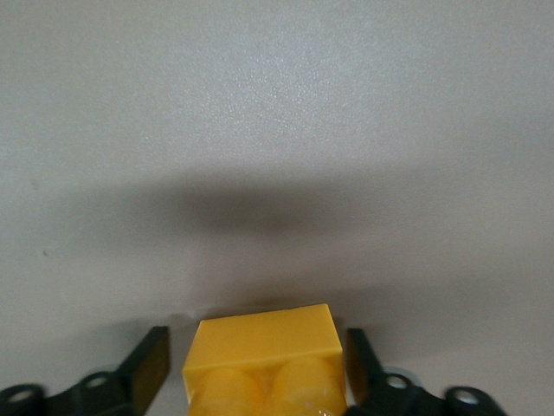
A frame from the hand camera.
**Tell me the distance from the viewpoint to the yellow block located at (268, 363). In cm, please. Return JSON.**
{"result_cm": 12.5}

**Estimate the left/right move needed to align the gripper with the yellow block located at (268, 363). In cm, please. Return JSON. Use signs: + is right.**
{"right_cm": 0.6}

